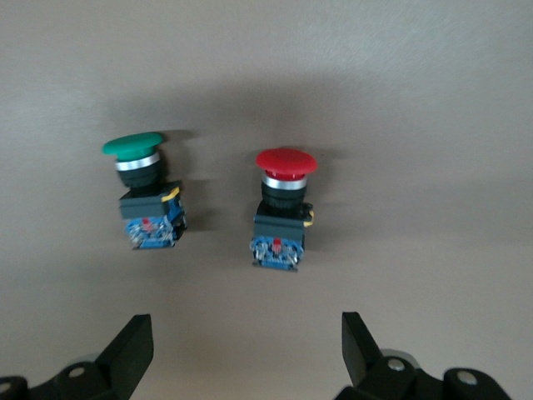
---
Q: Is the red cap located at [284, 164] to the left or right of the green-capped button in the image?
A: right
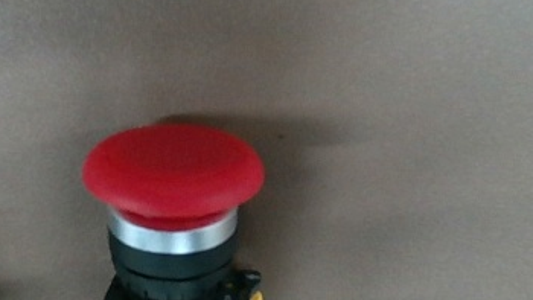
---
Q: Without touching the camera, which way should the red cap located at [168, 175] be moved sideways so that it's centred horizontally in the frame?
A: right
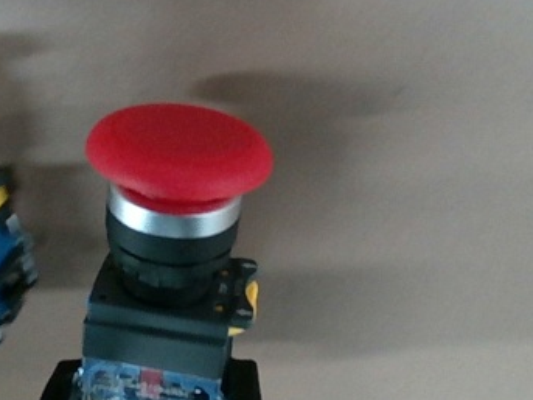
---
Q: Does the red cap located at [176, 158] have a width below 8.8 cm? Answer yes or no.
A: yes
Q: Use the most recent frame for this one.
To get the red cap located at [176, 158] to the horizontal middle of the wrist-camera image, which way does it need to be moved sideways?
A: right
